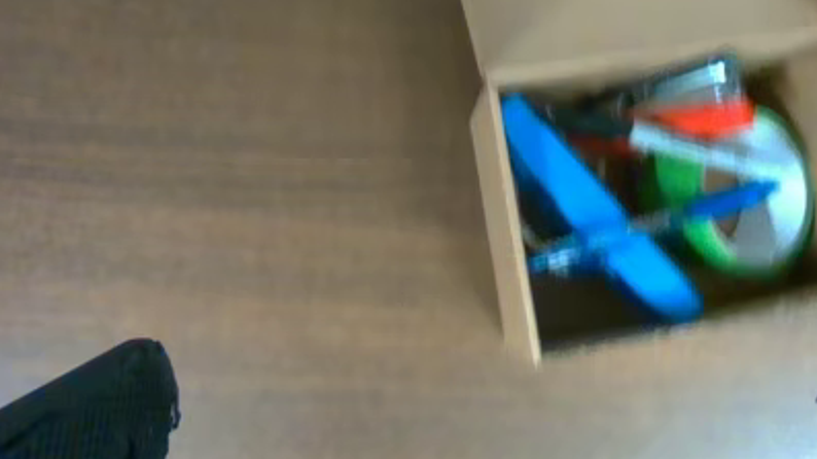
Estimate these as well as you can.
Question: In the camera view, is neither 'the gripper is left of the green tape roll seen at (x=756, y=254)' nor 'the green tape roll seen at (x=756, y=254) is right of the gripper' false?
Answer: yes

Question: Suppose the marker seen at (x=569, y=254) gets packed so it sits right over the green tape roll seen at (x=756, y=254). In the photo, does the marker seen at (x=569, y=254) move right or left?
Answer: right

